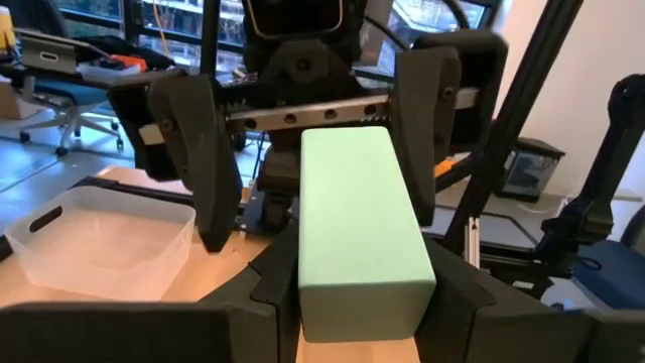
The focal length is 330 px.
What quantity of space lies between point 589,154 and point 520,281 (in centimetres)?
293.9

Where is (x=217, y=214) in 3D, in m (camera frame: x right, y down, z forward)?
(-0.040, 0.011, 0.120)

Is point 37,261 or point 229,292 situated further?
point 37,261

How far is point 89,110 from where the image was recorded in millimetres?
2653

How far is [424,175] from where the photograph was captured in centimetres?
12.1

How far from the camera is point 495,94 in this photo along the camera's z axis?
0.543ft

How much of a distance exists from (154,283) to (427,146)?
44.4cm

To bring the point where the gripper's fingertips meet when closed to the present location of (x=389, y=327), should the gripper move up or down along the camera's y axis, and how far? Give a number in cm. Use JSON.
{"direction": "down", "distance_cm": 1.9}

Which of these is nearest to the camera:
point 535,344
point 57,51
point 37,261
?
point 535,344

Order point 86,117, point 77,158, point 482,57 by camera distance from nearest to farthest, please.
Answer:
point 482,57, point 77,158, point 86,117

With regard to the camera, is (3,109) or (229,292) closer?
(229,292)

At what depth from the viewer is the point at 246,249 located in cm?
58.4

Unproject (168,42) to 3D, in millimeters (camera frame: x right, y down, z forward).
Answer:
(-1443, -1303, 2973)

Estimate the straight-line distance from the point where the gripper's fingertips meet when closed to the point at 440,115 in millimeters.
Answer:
80

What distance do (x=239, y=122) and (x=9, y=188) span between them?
266.3 centimetres

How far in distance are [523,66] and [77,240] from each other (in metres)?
0.756

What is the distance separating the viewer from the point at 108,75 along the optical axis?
63.75 inches

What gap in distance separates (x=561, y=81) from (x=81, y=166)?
12.514 ft

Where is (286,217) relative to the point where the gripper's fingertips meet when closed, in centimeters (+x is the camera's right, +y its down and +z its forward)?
(-8.5, 4.4, 51.8)

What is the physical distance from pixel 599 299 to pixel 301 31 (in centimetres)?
169.0

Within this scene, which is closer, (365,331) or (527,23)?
(365,331)

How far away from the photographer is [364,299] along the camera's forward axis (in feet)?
0.253

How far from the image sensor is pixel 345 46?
6.93 inches

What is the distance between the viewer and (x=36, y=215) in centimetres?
45.1

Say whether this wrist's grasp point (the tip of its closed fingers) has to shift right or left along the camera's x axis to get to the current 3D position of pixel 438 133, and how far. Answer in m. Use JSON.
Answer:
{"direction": "right", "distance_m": 0.044}

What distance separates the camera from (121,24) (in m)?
2.875

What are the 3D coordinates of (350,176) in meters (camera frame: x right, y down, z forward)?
(0.008, -0.002, 0.100)
